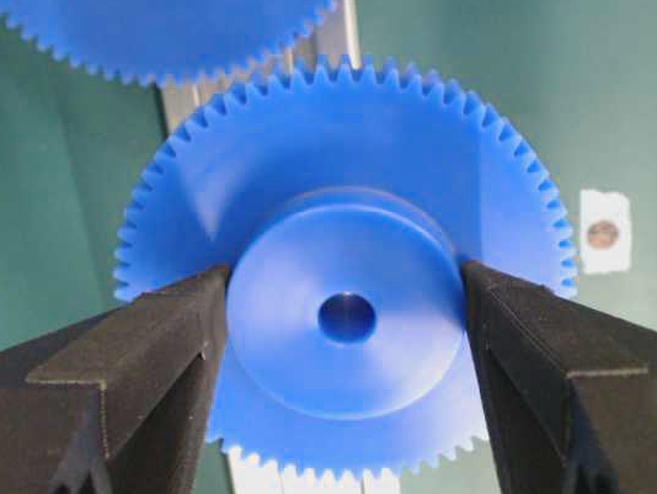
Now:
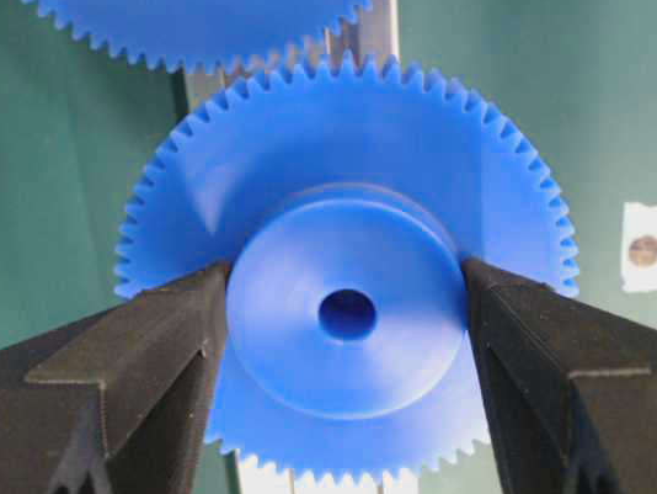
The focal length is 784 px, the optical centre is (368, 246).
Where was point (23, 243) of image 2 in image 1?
[25, 243]
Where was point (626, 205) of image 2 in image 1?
[583, 191]
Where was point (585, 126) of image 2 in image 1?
[539, 119]
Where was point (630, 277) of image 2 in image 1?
[589, 260]
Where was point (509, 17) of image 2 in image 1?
[464, 21]
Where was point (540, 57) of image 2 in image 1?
[494, 56]
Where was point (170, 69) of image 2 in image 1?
[145, 80]
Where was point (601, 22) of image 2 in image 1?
[549, 22]
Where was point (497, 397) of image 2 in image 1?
on the gripper
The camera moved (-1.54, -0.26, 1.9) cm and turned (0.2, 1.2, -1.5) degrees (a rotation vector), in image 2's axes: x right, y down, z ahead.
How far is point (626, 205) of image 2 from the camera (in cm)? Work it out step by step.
In image 1: (583, 191)
Lens distortion: small
Corrected for the turn = (583, 191) rotated by (-0.2, -1.2, 1.5) degrees = (567, 199)
Shift in x = 567 - 626 = -59 px
Pixels from centre = 567 - 368 = 199 px
Depth = (focal length × move right - pixels from centre × move ahead) / shift = (784 × (-1.54) - 199 × 1.9) / (-59) = (-1207.36 - 378.1) / (-59) = -1585.46 / (-59) = 26.9 cm
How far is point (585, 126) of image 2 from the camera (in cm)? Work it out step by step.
In image 1: (539, 119)
Lens distortion: small
Corrected for the turn = (539, 119) rotated by (-0.2, -1.2, 1.5) degrees = (525, 127)
Shift in x = 525 - 585 = -60 px
Pixels from centre = 525 - 368 = 157 px
Depth = (focal length × move right - pixels from centre × move ahead) / shift = (784 × (-1.54) - 157 × 1.9) / (-60) = (-1207.36 - 298.3) / (-60) = -1505.66 / (-60) = 25.1 cm
